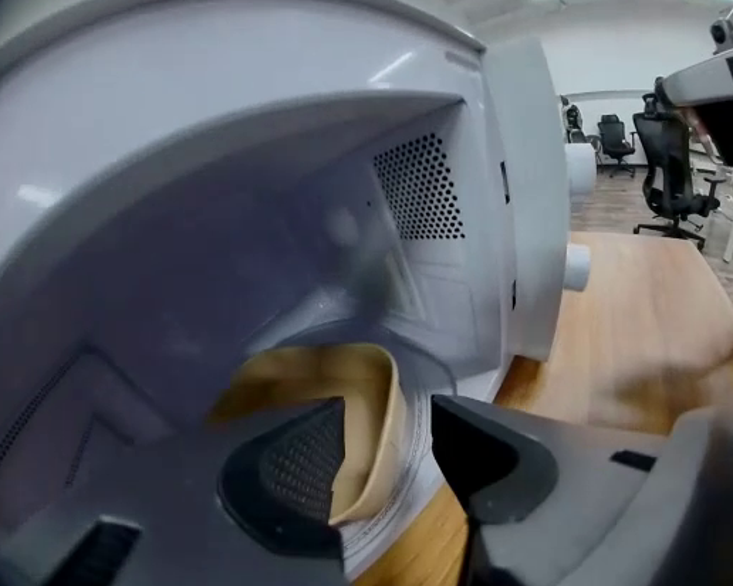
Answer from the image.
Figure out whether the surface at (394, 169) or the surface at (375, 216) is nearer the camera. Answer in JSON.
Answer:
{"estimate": "surface at (394, 169)"}
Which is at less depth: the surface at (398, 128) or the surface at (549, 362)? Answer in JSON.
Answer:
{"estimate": "surface at (398, 128)"}
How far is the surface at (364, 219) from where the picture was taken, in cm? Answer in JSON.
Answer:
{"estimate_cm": 16.8}
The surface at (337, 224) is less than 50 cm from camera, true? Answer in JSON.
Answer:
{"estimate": true}
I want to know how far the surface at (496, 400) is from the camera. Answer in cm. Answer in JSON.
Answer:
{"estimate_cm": 16.3}
